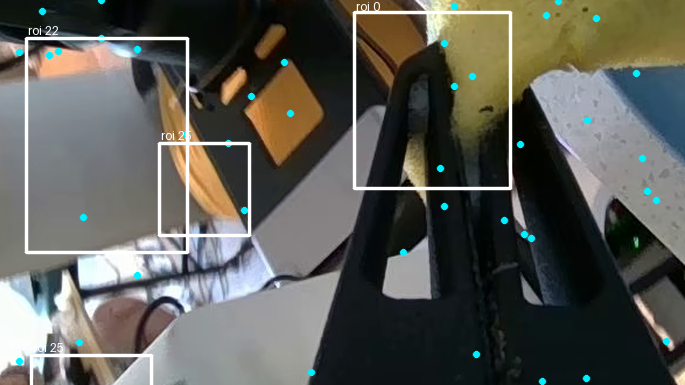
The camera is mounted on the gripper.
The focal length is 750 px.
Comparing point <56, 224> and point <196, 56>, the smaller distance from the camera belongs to point <196, 56>.
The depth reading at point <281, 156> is 523 millimeters.
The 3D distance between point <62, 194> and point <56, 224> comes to 76 millimeters.
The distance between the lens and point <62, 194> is 1644 millimeters.
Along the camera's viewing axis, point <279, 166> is 523 millimeters out.
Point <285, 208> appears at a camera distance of 515 millimeters.
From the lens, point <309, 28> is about 509 millimeters away.
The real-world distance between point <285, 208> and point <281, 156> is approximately 36 millimeters.
